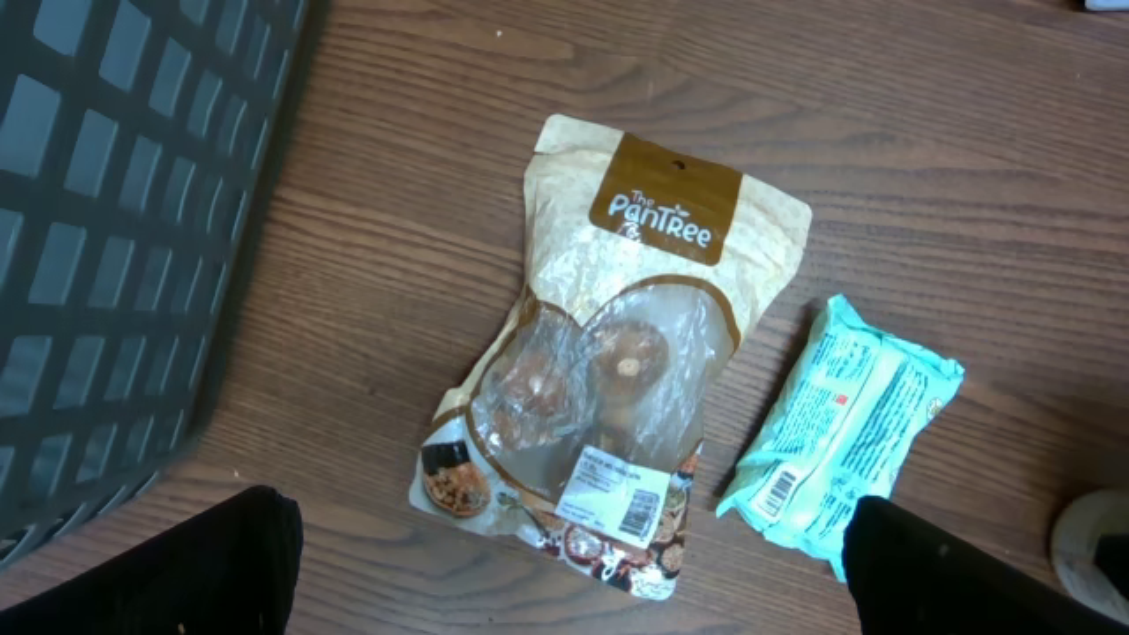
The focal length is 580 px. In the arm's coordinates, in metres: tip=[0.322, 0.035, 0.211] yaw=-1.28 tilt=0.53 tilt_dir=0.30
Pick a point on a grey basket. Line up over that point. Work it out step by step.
Grey basket: at (150, 87)
Spot straight below the gripper: (565, 416)
Error right in the image ≈ -0.142 m
Error up in the image ≈ 0.118 m
Image right, in the arm's axes = (cos(yaw), sin(yaw)) = (cos(-1.28), sin(-1.28)) = (0.287, -0.958)
Image up, in the arm's axes = (-sin(yaw), cos(yaw)) = (0.958, 0.287)
Move = error right × image right + error up × image up = -0.142 × (0.287, -0.958) + 0.118 × (0.958, 0.287) = (0.072, 0.170) m
Goal = tip + move = (0.322, 0.035) + (0.072, 0.170) = (0.394, 0.205) m
Distance to move = √(0.072² + 0.170²) = 0.185 m
Lined up already (within 0.02 m)? 0.185 ≥ 0.02, so no
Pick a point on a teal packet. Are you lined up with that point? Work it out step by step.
Teal packet: at (872, 385)
Spot straight below the gripper: (565, 416)
Error right in the image ≈ 0.151 m
Error up in the image ≈ 0.017 m
Image right, in the arm's axes = (cos(yaw), sin(yaw)) = (cos(-1.28), sin(-1.28)) = (0.287, -0.958)
Image up, in the arm's axes = (-sin(yaw), cos(yaw)) = (0.958, 0.287)
Move = error right × image right + error up × image up = 0.151 × (0.287, -0.958) + 0.017 × (0.958, 0.287) = (0.060, -0.140) m
Goal = tip + move = (0.322, 0.035) + (0.060, -0.140) = (0.382, -0.105) m
Distance to move = √(0.060² + (-0.140)²) = 0.152 m
Lined up (within 0.02 m)? 0.152 ≥ 0.02, so no
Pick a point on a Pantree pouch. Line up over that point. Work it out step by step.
Pantree pouch: at (664, 239)
Spot straight below the gripper: (565, 416)
Error right in the image ≈ 0.047 m
Error up in the image ≈ 0.088 m
Image right, in the arm's axes = (cos(yaw), sin(yaw)) = (cos(-1.28), sin(-1.28)) = (0.287, -0.958)
Image up, in the arm's axes = (-sin(yaw), cos(yaw)) = (0.958, 0.287)
Move = error right × image right + error up × image up = 0.047 × (0.287, -0.958) + 0.088 × (0.958, 0.287) = (0.098, -0.020) m
Goal = tip + move = (0.322, 0.035) + (0.098, -0.020) = (0.420, 0.015) m
Distance to move = √(0.098² + (-0.020)²) = 0.100 m
Lined up already (within 0.02 m)? 0.100 ≥ 0.02, so no
